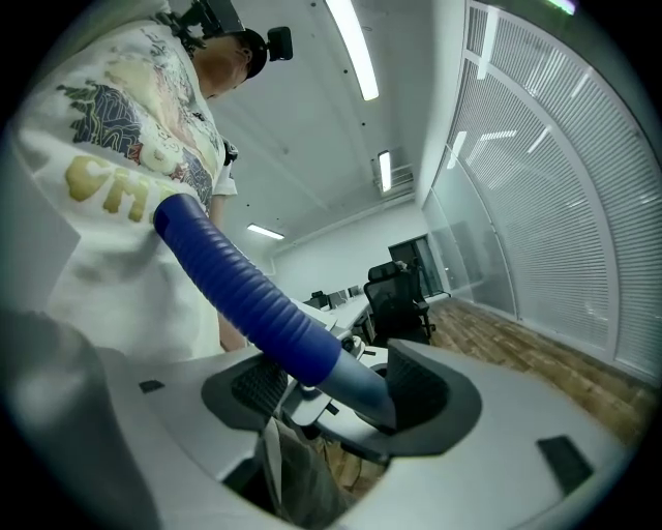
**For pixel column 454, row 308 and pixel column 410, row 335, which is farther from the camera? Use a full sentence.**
Comparing pixel column 410, row 335 and pixel column 454, row 308, the more distant object is pixel column 454, row 308.

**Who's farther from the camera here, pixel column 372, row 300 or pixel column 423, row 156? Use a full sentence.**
From the camera's viewpoint, the farther of pixel column 372, row 300 and pixel column 423, row 156 is pixel column 423, row 156.

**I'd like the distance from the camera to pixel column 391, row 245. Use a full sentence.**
Pixel column 391, row 245 lies at roughly 13.9 feet from the camera.

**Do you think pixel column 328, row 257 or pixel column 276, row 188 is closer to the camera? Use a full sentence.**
Comparing pixel column 328, row 257 and pixel column 276, row 188, the smaller distance from the camera belongs to pixel column 276, row 188.

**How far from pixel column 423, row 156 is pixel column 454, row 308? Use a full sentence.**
The distance of pixel column 454, row 308 from pixel column 423, row 156 is about 9.8 feet.

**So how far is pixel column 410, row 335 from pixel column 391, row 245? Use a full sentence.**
A string stretched from pixel column 410, row 335 to pixel column 391, row 245 would measure 10.8 feet.

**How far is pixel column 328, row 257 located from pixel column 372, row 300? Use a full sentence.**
distance from pixel column 328, row 257 to pixel column 372, row 300 is roughly 10.5 feet

